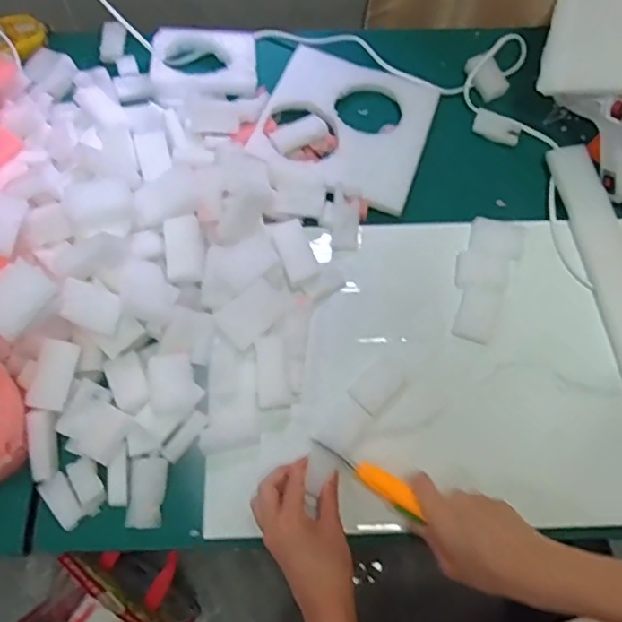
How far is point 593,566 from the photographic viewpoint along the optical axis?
38.6 centimetres

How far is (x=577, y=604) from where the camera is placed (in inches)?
14.89

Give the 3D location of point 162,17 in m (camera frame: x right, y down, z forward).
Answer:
(-0.208, -0.412, 0.836)

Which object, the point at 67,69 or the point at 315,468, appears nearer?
the point at 315,468

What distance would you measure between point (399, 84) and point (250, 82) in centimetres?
17.1

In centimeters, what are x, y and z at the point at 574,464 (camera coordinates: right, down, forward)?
(23.4, 13.7, 53.1)

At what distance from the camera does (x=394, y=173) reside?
635mm

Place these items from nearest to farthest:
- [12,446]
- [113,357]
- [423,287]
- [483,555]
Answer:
[483,555] → [12,446] → [113,357] → [423,287]

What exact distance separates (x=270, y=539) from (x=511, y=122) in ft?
1.676

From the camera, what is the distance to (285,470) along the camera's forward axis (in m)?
0.502

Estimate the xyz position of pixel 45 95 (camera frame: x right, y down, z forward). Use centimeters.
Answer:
(-28.9, -23.4, 64.8)

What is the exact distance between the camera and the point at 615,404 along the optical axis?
1.785ft

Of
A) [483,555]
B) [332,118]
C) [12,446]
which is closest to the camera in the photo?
[483,555]

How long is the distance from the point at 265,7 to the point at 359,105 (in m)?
0.267

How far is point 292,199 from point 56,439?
1.023 feet

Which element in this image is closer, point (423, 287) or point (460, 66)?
point (423, 287)

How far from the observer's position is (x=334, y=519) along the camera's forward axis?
1.549 feet

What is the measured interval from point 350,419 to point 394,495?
0.079 meters

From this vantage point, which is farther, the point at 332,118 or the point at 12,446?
the point at 332,118

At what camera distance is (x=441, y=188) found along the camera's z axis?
64.0 centimetres

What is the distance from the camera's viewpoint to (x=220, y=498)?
0.515 m

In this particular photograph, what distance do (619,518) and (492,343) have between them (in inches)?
7.15

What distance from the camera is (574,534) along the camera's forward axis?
50.3cm
